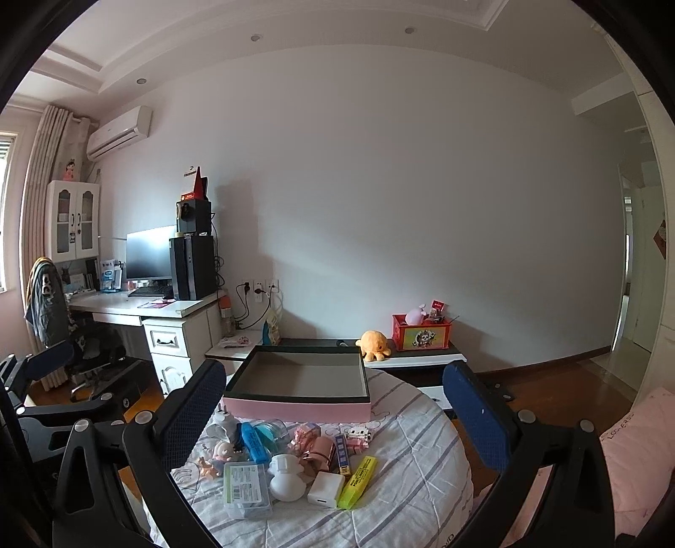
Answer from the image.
[request] distance from camera to the red crate at (420,333)?
[reply] 1.4m
[request] Which sits in front relative to the camera, the yellow highlighter at (357,482) or the orange plush at (372,344)?
[reply] the yellow highlighter
[request] I'm checking: the spot at (200,316) further than 2.1m from the camera? Return a boolean.
[reply] false
[request] Work out how far the spot at (181,266) is from the camera's viewpoint.
[reply] 1.3m
[request] Tell me if the spot at (361,331) is nearer to the camera than 2m. Return a boolean.
[reply] true
[request] how far away is the spot at (228,140) from the camera in this shot
[reply] 1.5m
